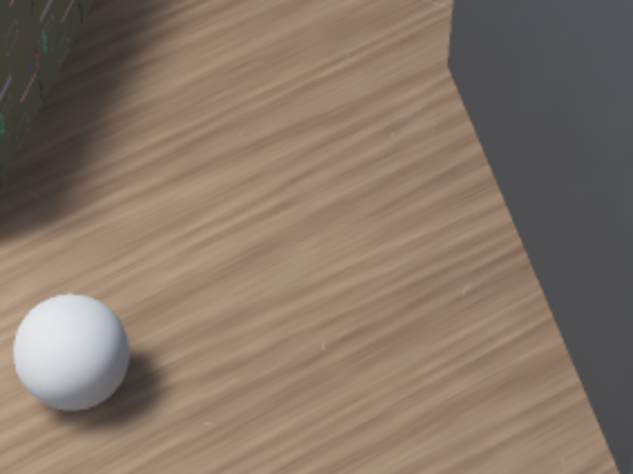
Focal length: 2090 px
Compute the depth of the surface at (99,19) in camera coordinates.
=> 92.3 cm
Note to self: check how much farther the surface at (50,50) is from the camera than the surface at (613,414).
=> 22.9 cm
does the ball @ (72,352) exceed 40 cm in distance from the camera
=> yep
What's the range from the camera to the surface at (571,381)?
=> 78.8 cm
